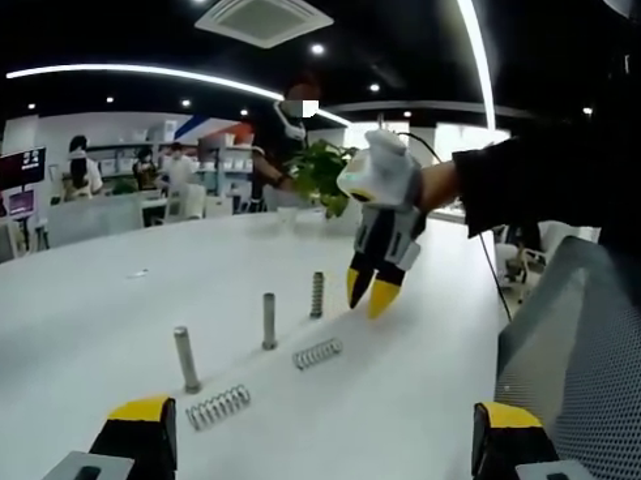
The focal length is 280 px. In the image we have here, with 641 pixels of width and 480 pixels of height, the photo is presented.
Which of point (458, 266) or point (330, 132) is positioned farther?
point (330, 132)

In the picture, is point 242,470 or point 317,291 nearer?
point 242,470

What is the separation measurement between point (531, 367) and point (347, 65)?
4.273 meters

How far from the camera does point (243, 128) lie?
4.506m

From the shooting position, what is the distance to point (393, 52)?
299.2cm

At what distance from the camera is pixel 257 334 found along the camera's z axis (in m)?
0.292

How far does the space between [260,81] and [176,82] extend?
1.411 metres

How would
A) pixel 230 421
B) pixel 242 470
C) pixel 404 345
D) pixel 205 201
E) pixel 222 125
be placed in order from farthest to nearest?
pixel 222 125 > pixel 205 201 > pixel 404 345 > pixel 230 421 > pixel 242 470

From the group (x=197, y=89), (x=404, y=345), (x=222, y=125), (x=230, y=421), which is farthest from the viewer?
(x=222, y=125)

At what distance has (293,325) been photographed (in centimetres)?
31.9

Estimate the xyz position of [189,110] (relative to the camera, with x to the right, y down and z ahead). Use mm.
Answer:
(-2209, -2276, 3984)

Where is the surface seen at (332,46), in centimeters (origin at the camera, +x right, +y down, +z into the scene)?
(11.9, -261.4, 304.0)

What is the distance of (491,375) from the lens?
0.733 feet

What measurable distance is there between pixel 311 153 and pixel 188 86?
4.311 meters

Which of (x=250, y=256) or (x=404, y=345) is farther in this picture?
(x=250, y=256)

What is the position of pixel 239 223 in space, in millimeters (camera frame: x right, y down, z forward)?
(-333, -72, 1110)

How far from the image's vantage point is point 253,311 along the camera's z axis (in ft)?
1.149

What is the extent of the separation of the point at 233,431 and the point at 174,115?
497.1 centimetres

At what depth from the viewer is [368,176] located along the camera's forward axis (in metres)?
0.265

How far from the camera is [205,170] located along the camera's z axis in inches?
159.06

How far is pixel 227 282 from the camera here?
45.0cm

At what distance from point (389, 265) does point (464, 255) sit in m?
0.631

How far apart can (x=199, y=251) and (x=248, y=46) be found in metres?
3.575
